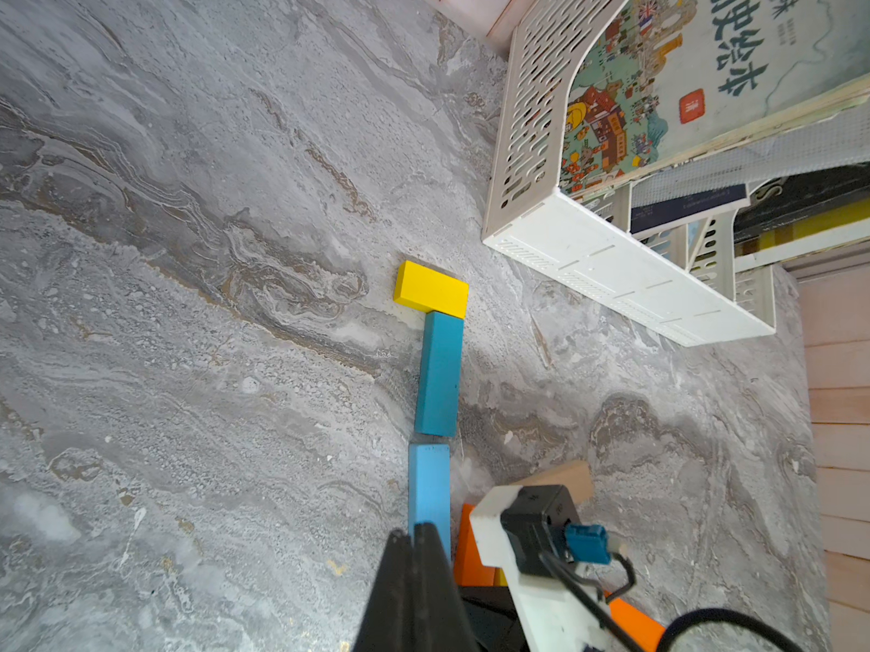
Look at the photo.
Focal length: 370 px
the yellow block at (430, 288) width, estimated ... 3.3 cm
est. length of the yellow block at (430, 288) ... 6.2 cm
the light blue block at (429, 485) z-depth ... 26.7 cm
estimated depth of the teal block at (440, 376) ... 28.4 cm
